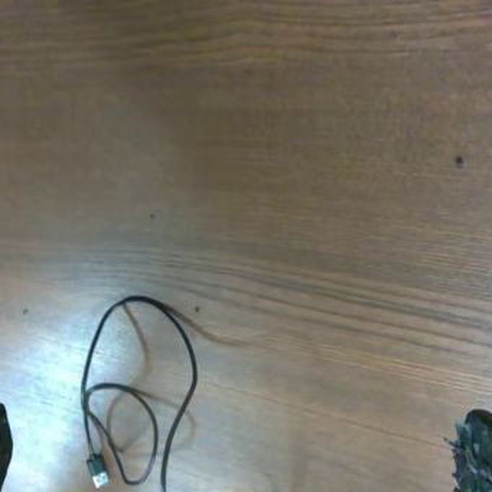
How much distance separates the camera from the plug @ (95,460) (cm)? 43.7 cm
Which side of the fingers is the plug @ (95,460) on, and how far over (cm)? 13.5 cm to the left
